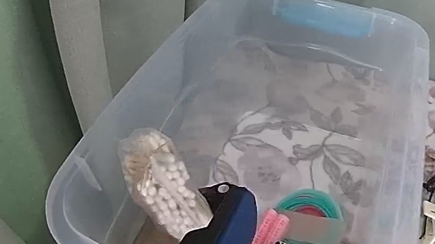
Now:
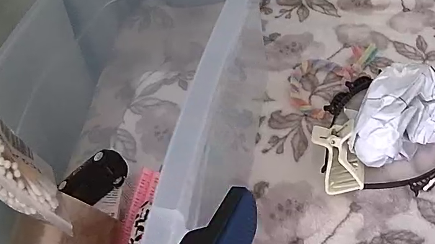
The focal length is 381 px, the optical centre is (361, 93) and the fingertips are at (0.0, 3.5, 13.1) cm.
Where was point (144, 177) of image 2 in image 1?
[270, 217]
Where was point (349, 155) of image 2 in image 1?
out of view
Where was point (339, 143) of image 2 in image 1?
out of view
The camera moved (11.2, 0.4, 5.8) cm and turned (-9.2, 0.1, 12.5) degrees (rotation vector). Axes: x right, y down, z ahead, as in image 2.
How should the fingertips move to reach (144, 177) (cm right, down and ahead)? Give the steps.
Match in image 1: (270, 217)
Lens distortion: too large to triangulate
Depth by eye ≈ 26.3 cm
Right of the camera ≈ -17.3 cm
Down from the camera ≈ 6.7 cm
Offset = (right, down, depth) - fingertips = (-17.3, 6.7, 26.3) - (0.0, 3.5, 13.1) = (-17.3, 3.2, 13.2) cm
Between the fingers? no
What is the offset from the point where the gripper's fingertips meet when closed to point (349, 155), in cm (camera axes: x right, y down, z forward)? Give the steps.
Match in image 1: out of view, so can't triangulate
Depth by eye ≈ 29.4 cm
Right of the camera = (x - centre x) * depth / focal length = (349 - 361) * 29.4 / 381 = -0.9 cm
Down from the camera = (y - centre y) * depth / focal length = (155 - 93) * 29.4 / 381 = 4.8 cm
Offset = (right, down, depth) - fingertips = (-0.9, 4.8, 29.4) - (0.0, 3.5, 13.1) = (-0.9, 1.3, 16.3) cm
Between the fingers? no
